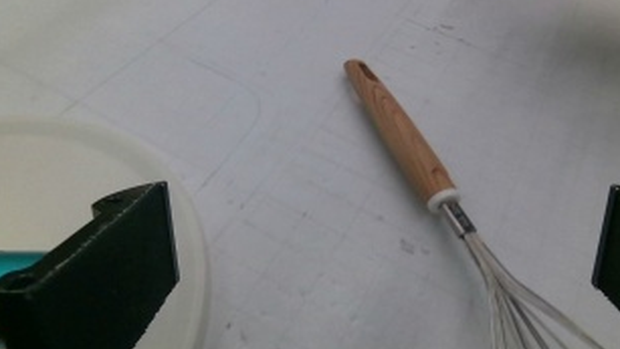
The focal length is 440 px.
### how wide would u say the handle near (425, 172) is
20 millimeters

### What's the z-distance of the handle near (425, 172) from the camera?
231 millimeters

